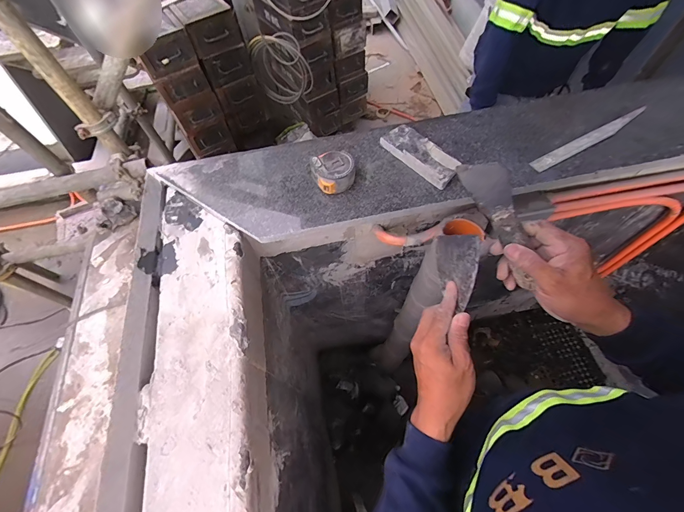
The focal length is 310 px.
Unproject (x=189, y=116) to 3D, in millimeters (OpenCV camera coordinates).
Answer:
(-753, -690, 1550)

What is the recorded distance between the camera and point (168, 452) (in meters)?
0.395

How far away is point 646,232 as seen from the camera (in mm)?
932

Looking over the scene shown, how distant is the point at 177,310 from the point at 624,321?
1.879ft

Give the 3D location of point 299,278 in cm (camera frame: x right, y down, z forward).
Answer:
(-10.5, 5.5, 78.1)

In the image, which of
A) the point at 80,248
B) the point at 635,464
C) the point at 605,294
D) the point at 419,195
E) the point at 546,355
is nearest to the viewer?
the point at 635,464

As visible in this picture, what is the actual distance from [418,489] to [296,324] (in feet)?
2.228

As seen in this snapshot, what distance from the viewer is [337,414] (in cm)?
123.4

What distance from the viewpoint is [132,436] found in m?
0.406

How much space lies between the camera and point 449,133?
1.989ft

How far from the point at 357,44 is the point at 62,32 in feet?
4.799

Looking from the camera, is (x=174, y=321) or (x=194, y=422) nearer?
(x=194, y=422)

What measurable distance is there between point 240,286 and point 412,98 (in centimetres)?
261.5

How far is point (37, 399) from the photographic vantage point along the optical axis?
5.033 feet

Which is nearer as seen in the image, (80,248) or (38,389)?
(80,248)

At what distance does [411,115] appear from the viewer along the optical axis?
246.3 cm

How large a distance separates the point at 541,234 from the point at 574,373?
1424mm

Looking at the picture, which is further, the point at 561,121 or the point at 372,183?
the point at 561,121

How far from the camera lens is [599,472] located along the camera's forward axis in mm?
220

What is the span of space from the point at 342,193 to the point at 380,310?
654 mm

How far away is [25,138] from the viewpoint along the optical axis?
34.64 inches

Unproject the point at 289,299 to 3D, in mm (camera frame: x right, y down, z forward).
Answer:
(-148, 124, 882)

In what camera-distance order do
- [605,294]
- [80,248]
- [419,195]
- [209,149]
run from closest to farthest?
[605,294] → [419,195] → [80,248] → [209,149]
